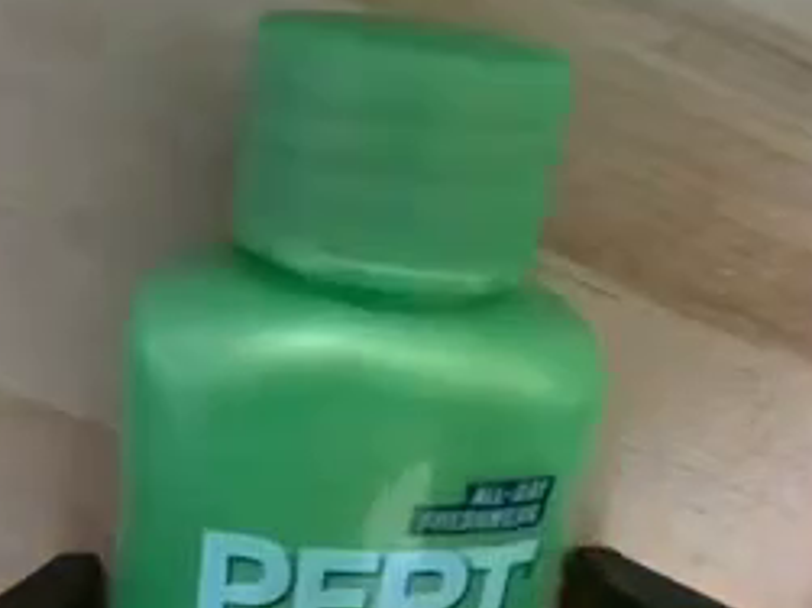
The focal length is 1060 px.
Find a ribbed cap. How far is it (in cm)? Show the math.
Location: (406, 114)
Endpoints: (244, 133), (551, 177)
Apparent span = √((551 - 244)² + (177 - 133)²) = 310 px
True span ≈ 2.2 cm
Depth = focal length · true span / apparent span = 1060 · 2.2 / 310 = 7.5 cm
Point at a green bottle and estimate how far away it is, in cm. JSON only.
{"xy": [363, 370], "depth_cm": 7.2}
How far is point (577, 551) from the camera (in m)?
0.103
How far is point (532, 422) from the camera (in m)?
0.075
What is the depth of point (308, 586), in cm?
7.8
